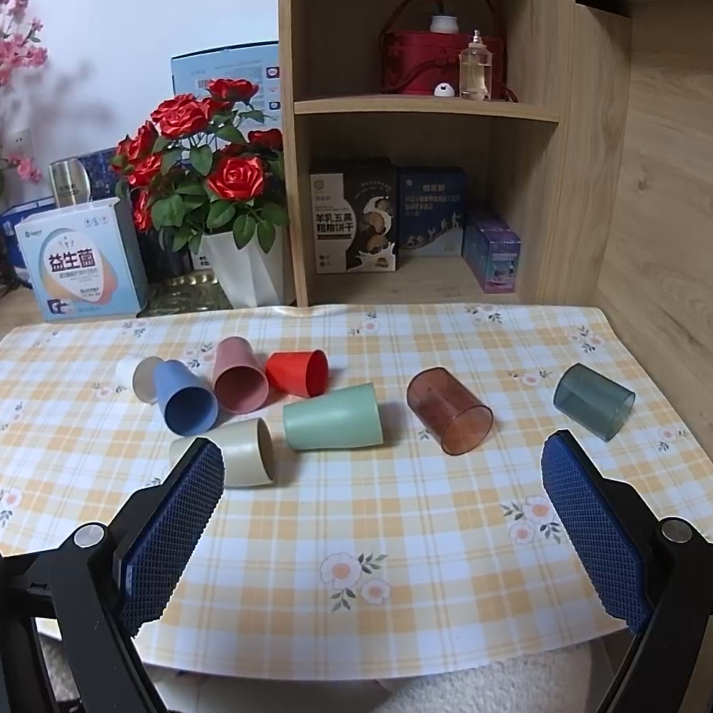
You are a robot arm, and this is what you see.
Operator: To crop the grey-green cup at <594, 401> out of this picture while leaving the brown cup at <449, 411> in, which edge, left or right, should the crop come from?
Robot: right
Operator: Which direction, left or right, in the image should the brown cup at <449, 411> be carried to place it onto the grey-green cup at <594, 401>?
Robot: right
